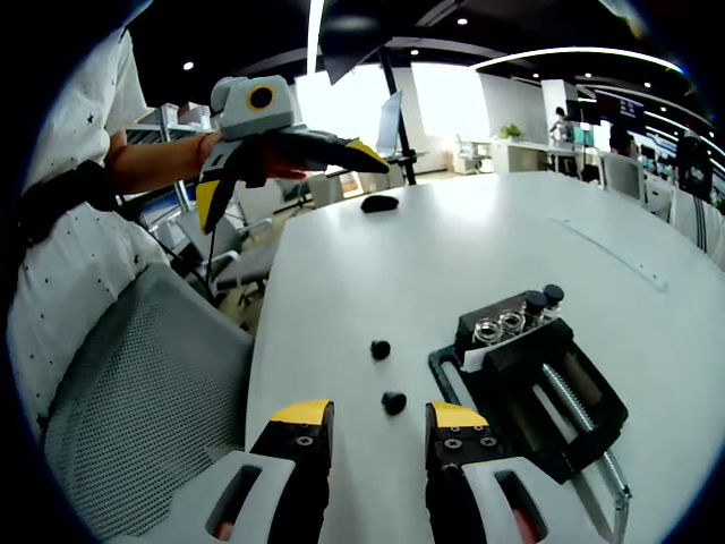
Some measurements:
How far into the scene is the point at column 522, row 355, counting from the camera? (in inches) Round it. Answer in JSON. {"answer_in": 5}
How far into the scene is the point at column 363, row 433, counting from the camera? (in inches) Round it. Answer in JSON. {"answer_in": 6}
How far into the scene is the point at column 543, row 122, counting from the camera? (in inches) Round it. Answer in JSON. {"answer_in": 149}
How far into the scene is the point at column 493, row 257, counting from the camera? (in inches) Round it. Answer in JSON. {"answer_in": 12}
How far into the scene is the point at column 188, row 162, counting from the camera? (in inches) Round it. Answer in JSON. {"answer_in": 9}
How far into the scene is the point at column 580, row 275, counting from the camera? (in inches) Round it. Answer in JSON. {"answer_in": 10}
